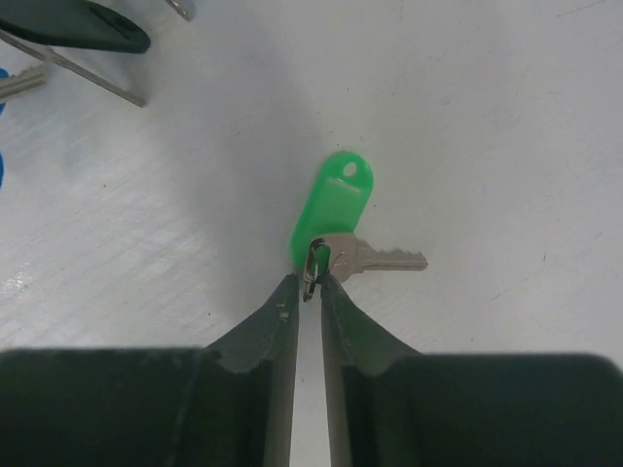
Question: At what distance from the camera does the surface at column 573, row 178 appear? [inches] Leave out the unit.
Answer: 6.3

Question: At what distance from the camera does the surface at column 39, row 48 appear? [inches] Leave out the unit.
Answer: 4.5

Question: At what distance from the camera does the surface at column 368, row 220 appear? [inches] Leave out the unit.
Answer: 5.9

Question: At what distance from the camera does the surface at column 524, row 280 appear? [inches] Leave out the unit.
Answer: 6.7

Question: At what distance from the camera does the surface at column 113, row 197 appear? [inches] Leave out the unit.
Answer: 5.1

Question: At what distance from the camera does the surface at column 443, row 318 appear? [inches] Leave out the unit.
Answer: 6.6

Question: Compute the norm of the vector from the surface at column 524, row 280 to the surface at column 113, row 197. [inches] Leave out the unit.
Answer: 6.8

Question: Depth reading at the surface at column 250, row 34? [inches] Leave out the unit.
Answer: 4.9

